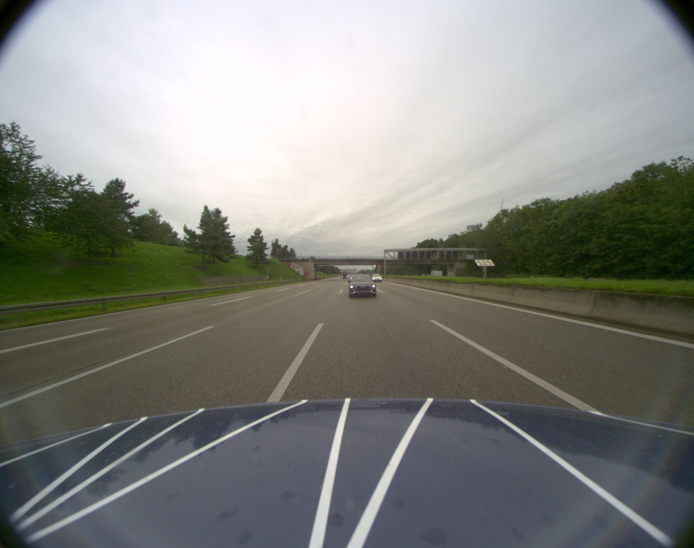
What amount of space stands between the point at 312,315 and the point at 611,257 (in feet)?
158

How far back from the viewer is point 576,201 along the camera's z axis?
138 ft

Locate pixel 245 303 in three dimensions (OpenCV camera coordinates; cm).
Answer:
(-659, 171, 1564)

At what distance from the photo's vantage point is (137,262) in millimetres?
30889

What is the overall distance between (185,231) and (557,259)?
64.4 meters

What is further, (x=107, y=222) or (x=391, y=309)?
(x=107, y=222)

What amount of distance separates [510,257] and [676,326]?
2319 inches

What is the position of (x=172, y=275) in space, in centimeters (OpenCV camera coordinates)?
(-2414, -12, 3345)

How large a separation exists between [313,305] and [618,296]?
11600 millimetres

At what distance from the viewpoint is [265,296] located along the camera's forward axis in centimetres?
2052

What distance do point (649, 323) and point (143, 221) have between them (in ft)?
130

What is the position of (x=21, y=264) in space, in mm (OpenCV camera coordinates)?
(-26409, -961, 19710)

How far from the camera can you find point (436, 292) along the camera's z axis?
1917cm

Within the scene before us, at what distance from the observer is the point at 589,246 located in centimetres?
3753

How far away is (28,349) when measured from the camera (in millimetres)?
6309

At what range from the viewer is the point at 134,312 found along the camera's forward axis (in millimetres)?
12893

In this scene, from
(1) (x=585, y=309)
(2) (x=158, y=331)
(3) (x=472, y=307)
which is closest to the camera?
(1) (x=585, y=309)

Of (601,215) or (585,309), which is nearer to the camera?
(585,309)

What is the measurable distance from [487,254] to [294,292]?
2362 inches

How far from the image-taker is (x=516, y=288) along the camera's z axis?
417 inches

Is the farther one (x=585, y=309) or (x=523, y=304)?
(x=523, y=304)

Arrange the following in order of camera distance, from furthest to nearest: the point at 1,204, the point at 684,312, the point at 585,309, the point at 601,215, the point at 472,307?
1. the point at 601,215
2. the point at 1,204
3. the point at 472,307
4. the point at 585,309
5. the point at 684,312

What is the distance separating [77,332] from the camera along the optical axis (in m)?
8.32
